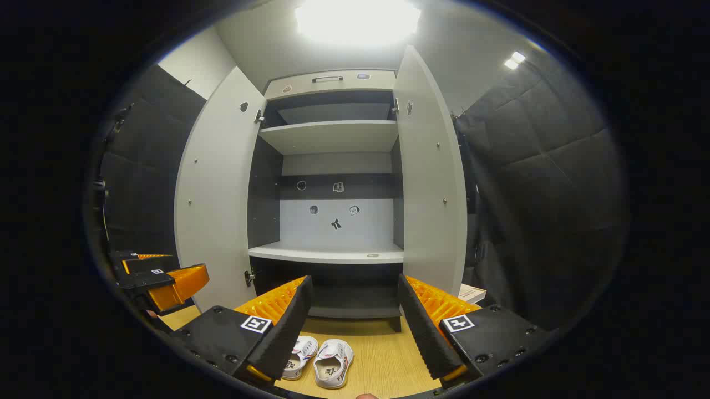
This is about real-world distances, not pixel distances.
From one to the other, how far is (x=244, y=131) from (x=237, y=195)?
11.17 inches

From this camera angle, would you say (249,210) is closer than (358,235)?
Yes

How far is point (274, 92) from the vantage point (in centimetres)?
60.5

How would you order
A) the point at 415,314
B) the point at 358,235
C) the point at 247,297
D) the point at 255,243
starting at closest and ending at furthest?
the point at 415,314
the point at 247,297
the point at 255,243
the point at 358,235

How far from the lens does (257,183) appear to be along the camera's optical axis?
0.653 metres

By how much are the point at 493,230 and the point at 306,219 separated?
1.129 metres

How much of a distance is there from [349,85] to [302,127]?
29.9 centimetres

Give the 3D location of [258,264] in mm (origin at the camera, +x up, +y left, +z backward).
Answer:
(-284, 405, -605)

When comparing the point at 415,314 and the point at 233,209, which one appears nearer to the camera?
the point at 415,314

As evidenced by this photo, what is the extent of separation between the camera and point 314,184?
2.825 feet

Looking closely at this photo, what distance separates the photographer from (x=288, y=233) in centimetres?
83.4

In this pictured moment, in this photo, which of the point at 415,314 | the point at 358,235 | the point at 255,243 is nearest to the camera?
the point at 415,314

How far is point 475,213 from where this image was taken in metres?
1.003

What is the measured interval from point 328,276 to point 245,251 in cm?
40.5

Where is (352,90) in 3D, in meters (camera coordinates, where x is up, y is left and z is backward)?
(0.545, 0.017, -0.599)

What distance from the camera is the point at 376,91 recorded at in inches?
23.61

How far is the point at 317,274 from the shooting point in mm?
762

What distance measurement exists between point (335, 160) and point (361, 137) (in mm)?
219

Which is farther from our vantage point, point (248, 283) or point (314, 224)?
point (314, 224)

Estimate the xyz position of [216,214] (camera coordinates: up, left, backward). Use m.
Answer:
(-0.038, 0.437, -0.419)

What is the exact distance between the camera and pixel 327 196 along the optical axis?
2.805ft

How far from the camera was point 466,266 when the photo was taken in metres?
0.974

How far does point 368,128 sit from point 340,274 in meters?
0.740
